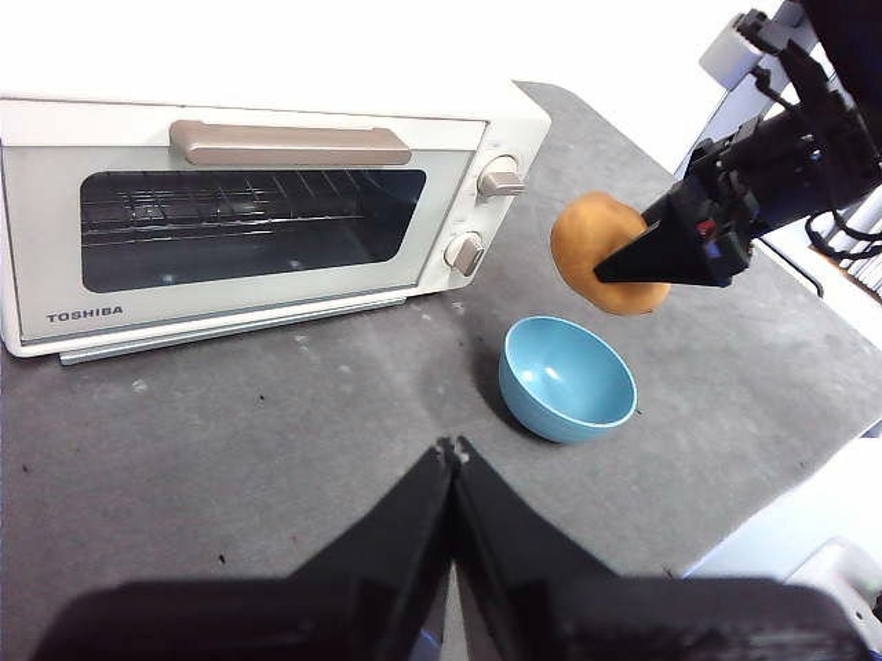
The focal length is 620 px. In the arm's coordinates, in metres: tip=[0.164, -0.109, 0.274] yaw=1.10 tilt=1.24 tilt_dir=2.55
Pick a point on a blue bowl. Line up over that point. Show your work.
Blue bowl: pixel (568, 386)
Going straight down, the gripper lands: below the picture
Error right in the picture ≈ 0.195 m
Error up in the picture ≈ 0.316 m
Picture right, in the arm's axes = (cos(yaw), sin(yaw)) = (cos(1.10), sin(1.10)) = (0.454, 0.891)
Picture up, in the arm's axes = (-sin(yaw), cos(yaw)) = (-0.891, 0.454)
Move = error right × picture right + error up × picture up = 0.195 × (0.454, 0.891) + 0.316 × (-0.891, 0.454) = (-0.193, 0.317) m
Goal = tip + move = (0.164, -0.109) + (-0.193, 0.317) = (-0.029, 0.208) m
Distance to move = √((-0.193)² + 0.317²) = 0.371 m
Lined up before the move (within 0.02 m)? 0.371 ≥ 0.02, so no
